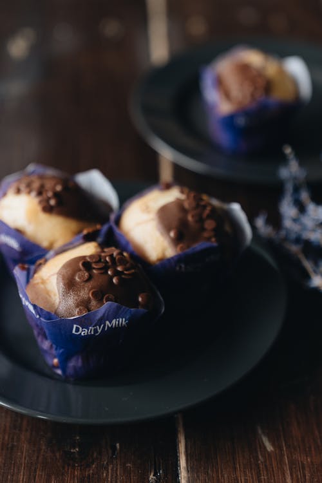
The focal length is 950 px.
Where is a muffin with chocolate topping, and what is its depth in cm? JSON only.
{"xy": [88, 308], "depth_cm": 49.9}
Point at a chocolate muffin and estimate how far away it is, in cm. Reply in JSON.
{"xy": [89, 281], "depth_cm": 50.7}
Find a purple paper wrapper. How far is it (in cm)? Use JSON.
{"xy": [88, 331], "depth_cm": 50.4}
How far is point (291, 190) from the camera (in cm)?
66.4
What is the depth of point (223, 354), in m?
0.53
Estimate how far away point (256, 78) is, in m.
0.71
